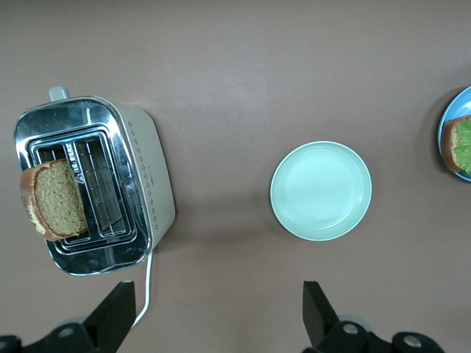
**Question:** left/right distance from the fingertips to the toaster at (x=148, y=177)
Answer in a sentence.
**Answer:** The lateral move that lines the hand up with the toaster at (x=148, y=177) is 12.7 cm to the left.

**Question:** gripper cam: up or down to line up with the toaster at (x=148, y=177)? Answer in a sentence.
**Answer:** In the camera picture, the jaws need to travel toward the toaster at (x=148, y=177) by going up.

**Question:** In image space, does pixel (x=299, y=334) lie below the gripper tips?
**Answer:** Yes.

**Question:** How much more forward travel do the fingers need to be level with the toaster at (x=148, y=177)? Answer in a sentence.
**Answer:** To be level with the toaster at (x=148, y=177), the gripper must still advance 27.7 cm.

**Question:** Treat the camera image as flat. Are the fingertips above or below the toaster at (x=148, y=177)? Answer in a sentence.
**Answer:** The fingertips appear below the toaster at (x=148, y=177) in the camera image.

